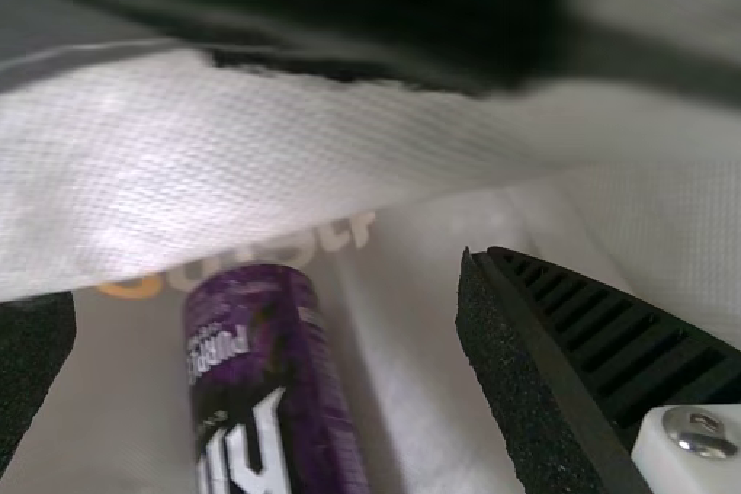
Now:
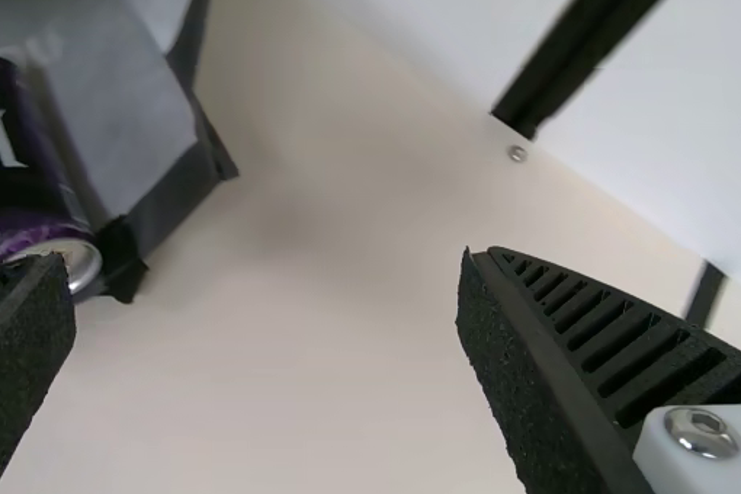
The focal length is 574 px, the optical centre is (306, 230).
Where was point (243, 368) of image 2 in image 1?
out of view
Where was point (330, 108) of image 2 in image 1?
out of view
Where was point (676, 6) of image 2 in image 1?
out of view
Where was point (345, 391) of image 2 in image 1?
out of view
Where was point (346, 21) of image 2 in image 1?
out of view
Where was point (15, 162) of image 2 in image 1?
out of view
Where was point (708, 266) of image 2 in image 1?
out of view
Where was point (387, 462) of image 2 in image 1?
out of view
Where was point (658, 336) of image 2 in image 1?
on the gripper
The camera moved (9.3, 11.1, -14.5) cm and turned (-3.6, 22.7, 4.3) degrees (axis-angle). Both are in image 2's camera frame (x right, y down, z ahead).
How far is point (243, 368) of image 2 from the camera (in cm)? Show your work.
In image 1: out of view, so can't triangulate
Depth by eye ≈ 34.4 cm
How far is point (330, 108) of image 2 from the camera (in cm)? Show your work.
In image 1: out of view, so can't triangulate
Depth by eye ≈ 43.0 cm
